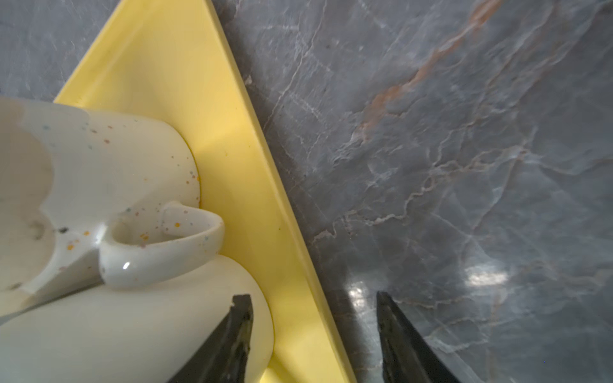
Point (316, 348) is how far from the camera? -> 118 mm.
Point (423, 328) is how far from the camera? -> 98 mm.
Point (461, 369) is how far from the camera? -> 94 mm.
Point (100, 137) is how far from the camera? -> 98 mm.
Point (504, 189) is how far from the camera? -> 83 mm.
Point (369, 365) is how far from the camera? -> 110 mm.
